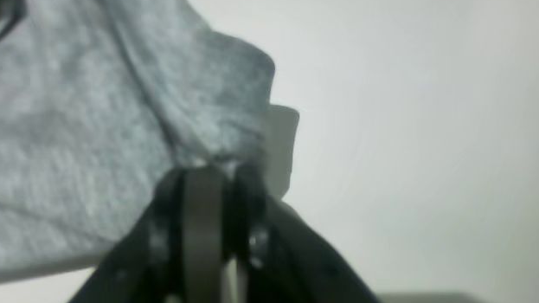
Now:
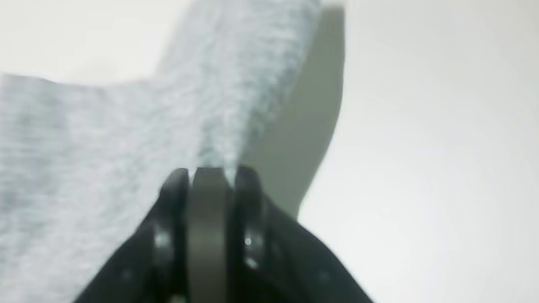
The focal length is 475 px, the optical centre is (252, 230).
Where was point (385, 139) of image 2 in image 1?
out of view
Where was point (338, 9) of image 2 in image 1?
out of view
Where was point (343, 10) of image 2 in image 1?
out of view
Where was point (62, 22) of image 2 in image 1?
out of view
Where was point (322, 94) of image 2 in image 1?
out of view
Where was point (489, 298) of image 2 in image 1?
out of view
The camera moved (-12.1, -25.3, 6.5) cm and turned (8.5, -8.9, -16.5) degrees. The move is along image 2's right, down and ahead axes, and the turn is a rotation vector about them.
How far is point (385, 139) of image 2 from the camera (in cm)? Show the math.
Match in image 1: out of view, so can't triangulate
Depth ≈ 15.5 cm
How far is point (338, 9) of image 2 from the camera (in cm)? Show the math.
Match in image 1: out of view, so can't triangulate
Depth ≈ 16.8 cm
